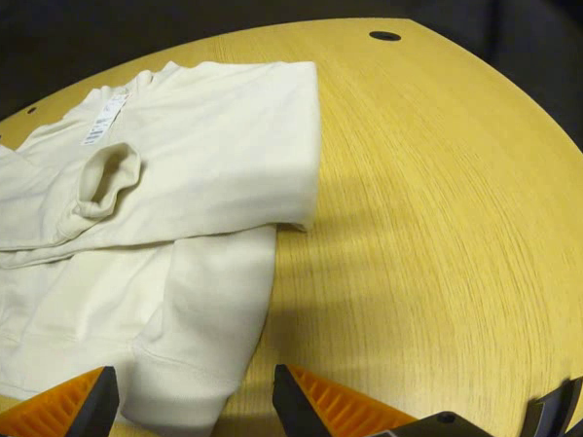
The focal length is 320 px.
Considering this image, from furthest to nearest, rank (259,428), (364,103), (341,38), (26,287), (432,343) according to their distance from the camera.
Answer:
1. (341,38)
2. (364,103)
3. (26,287)
4. (432,343)
5. (259,428)

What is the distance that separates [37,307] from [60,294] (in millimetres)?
26

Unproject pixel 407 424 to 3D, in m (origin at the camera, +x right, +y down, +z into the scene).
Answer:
(0.047, 0.074, 0.079)

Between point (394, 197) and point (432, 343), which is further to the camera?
point (394, 197)

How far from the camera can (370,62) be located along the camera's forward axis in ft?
1.247

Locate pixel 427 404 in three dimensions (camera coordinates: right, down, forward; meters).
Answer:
(0.092, 0.114, 0.141)

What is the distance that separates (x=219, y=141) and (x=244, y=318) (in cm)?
17.4

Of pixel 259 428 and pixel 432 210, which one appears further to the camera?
pixel 432 210

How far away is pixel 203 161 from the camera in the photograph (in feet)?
0.820

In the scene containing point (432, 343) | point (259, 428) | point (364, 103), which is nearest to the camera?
point (259, 428)

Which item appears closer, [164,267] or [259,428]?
[259,428]

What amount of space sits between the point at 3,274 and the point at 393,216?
36.3 cm

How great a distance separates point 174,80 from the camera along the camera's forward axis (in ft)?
1.257

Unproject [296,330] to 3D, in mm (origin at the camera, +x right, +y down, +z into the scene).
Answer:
(6, 75, 178)

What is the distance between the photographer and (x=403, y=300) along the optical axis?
185 mm

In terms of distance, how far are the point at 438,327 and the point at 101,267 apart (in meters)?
0.248

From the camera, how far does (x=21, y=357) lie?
15.3cm

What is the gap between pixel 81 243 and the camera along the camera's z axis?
0.210 meters

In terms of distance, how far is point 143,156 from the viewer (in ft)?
0.890

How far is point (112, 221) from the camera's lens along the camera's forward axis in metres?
0.217

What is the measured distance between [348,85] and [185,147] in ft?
0.702

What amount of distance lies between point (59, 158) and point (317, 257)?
0.368 meters

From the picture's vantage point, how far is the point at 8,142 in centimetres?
43.9
